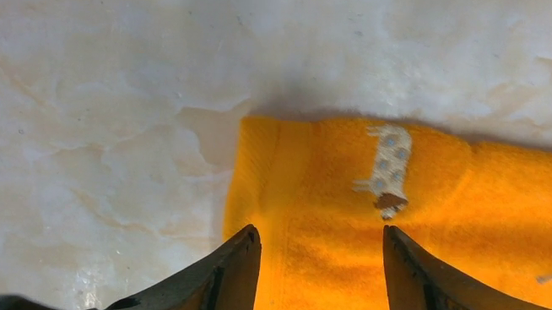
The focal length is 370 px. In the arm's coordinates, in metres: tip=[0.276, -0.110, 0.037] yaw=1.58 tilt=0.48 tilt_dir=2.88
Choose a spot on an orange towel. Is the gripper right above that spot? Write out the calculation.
Orange towel: pixel (549, 222)
Where the gripper would land: (315, 215)
Gap right in the picture ≈ 0.121 m
Gap up in the picture ≈ -0.012 m
Picture right, in the arm's axes = (cos(yaw), sin(yaw)) = (cos(1.58), sin(1.58)) = (-0.009, 1.000)
Picture up, in the arm's axes = (-sin(yaw), cos(yaw)) = (-1.000, -0.009)
Move = gap right * picture right + gap up * picture up = 0.121 * (-0.009, 1.000) + (-0.012) * (-1.000, -0.009) = (0.011, 0.121) m
Target = tip + move = (0.276, -0.110) + (0.011, 0.121) = (0.287, 0.011) m
Distance to move = sqrt(0.011^2 + 0.121^2) = 0.121 m
Lined up (within 0.02 m)? 0.121 >= 0.02, so no
